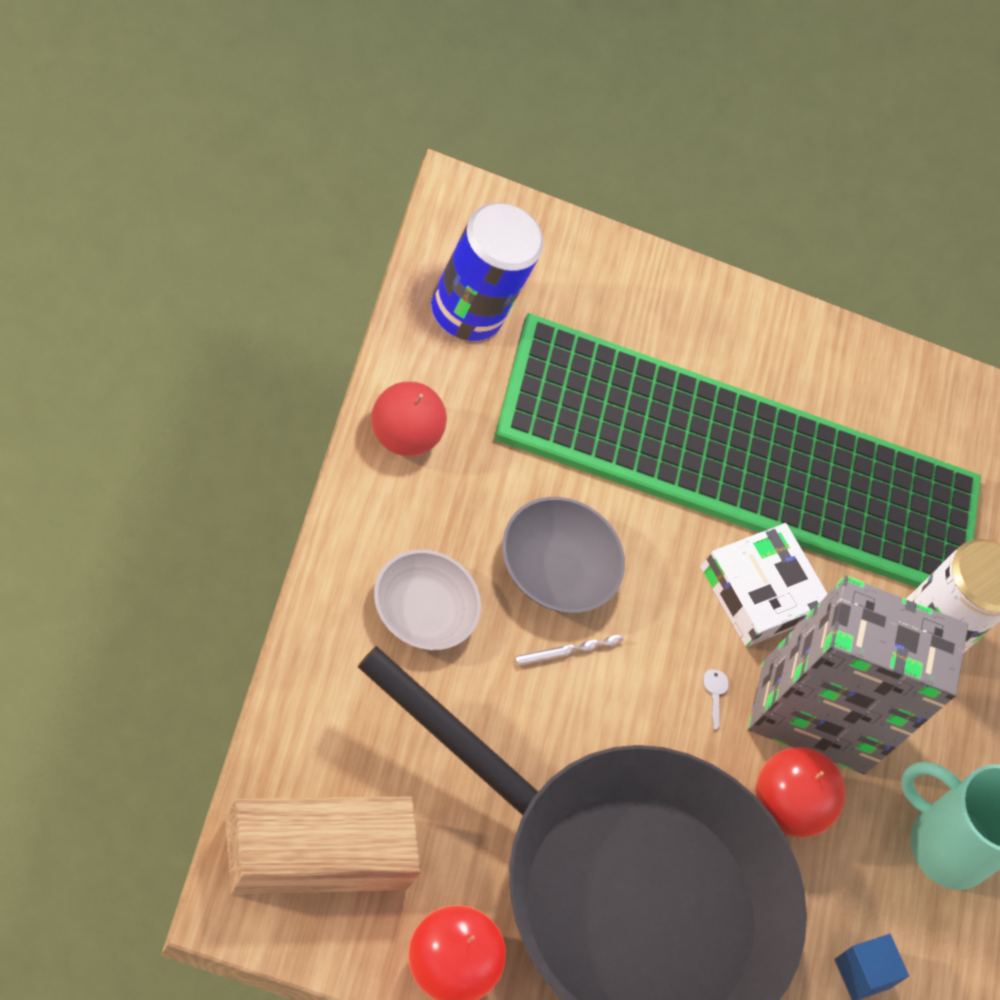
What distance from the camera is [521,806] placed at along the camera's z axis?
178.4 cm

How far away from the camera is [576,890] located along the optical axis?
5.919ft

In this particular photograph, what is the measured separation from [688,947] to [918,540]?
0.442 metres

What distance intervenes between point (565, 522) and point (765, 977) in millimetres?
407

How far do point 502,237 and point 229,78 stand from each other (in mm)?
1074

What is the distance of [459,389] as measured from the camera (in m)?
1.991

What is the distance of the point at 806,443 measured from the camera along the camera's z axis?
205.0 centimetres

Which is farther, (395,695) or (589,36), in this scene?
(589,36)

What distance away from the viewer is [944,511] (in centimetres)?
205.9

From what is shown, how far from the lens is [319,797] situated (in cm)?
178.3

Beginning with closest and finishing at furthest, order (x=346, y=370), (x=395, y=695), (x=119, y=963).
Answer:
(x=395, y=695)
(x=119, y=963)
(x=346, y=370)

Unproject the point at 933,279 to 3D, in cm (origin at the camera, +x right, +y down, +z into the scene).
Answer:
(56.9, -29.0, 307.8)

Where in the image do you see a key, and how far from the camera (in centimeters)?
(715, 690), 192.3 centimeters

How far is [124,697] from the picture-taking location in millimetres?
2480

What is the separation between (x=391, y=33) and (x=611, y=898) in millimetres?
1517

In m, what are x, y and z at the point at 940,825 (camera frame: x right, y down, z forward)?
(0.351, 0.259, 1.867)

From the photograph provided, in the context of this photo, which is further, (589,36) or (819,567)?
(589,36)

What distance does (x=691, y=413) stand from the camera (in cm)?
203.2
